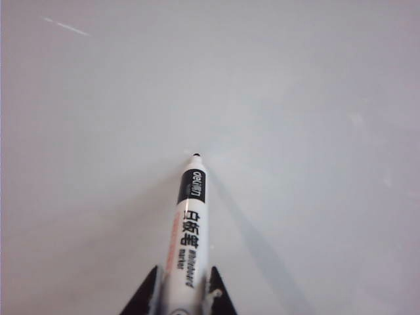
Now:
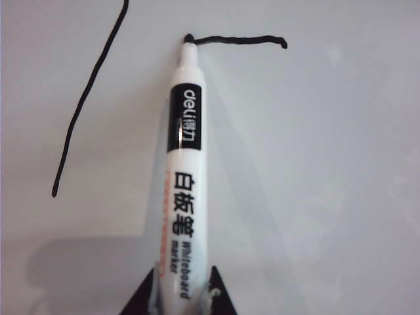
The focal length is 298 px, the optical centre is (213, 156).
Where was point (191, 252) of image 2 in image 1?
moved
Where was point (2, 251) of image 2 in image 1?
out of view
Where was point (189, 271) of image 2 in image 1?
moved
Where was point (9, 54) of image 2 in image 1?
[113, 204]
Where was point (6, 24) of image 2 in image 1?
[111, 185]
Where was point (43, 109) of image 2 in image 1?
[137, 242]
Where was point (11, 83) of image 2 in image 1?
[113, 225]
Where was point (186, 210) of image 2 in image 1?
moved
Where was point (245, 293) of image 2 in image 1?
out of view
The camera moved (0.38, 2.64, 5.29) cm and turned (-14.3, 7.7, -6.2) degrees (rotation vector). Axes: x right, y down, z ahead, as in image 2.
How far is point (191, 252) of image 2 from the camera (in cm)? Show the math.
In image 1: it moved, so can't triangulate
Estimated depth ≈ 9.3 cm
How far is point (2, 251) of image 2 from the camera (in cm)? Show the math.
In image 1: out of view, so can't triangulate
Estimated depth ≈ 18.7 cm
